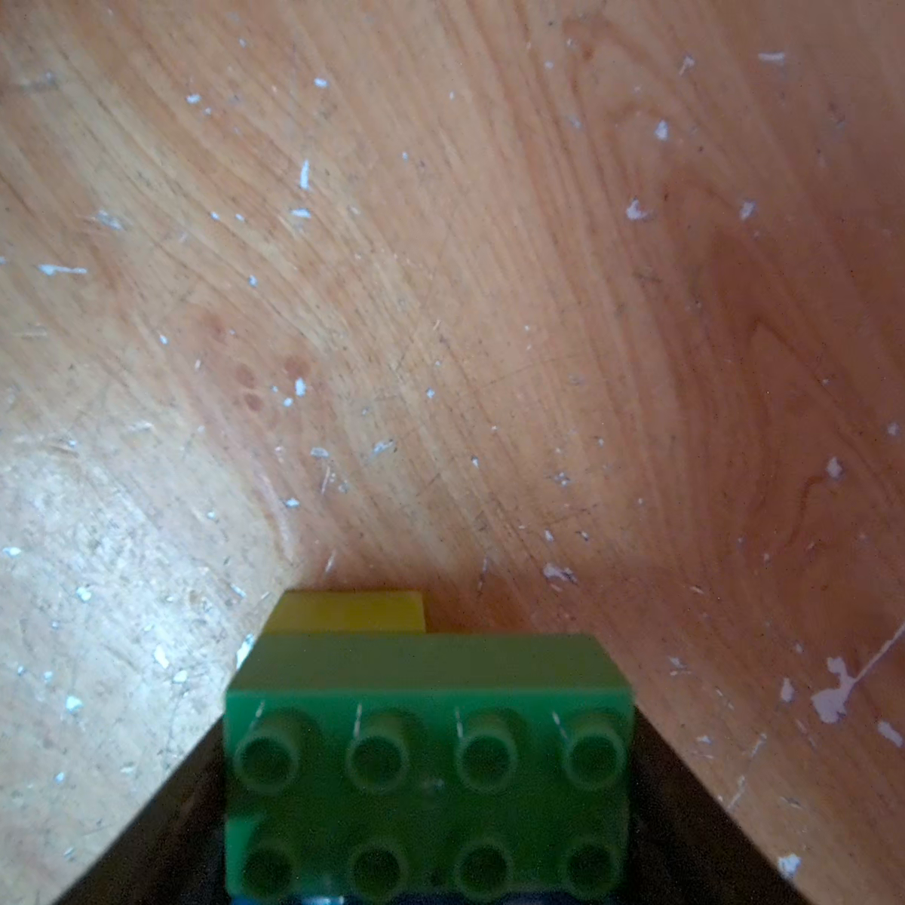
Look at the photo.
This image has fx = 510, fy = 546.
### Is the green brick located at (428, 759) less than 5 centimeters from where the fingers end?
yes

